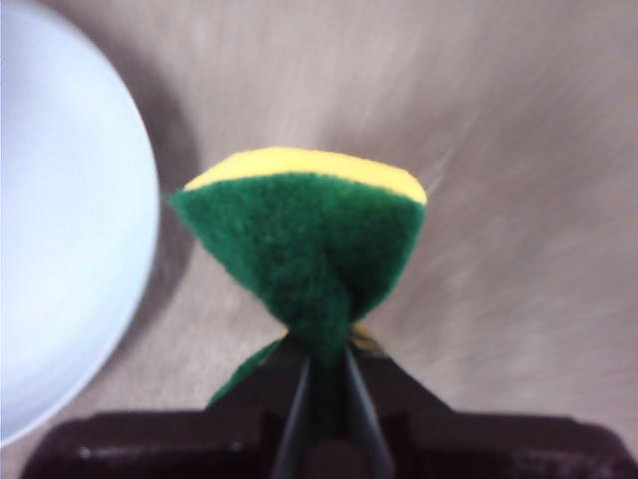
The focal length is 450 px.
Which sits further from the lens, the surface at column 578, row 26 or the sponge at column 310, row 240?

The surface at column 578, row 26.

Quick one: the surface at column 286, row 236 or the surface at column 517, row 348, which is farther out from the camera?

The surface at column 517, row 348.

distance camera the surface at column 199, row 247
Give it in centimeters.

20.2 cm.

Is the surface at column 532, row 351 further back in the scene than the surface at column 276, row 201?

Yes.

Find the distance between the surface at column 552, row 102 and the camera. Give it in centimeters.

20.7 cm.

